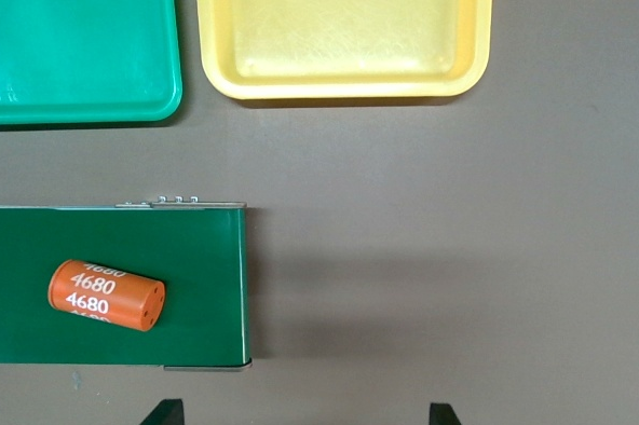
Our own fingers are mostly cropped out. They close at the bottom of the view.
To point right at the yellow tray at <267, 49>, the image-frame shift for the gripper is up.
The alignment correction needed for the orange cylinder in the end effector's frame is 19.1 cm to the left and 0.8 cm up.
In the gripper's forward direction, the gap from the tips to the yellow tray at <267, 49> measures 26.9 cm.
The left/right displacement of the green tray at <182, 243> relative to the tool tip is 12.7 cm to the left.
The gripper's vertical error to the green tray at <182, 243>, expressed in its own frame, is 5.0 cm up.
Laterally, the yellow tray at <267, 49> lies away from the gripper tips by 5.6 cm to the left.
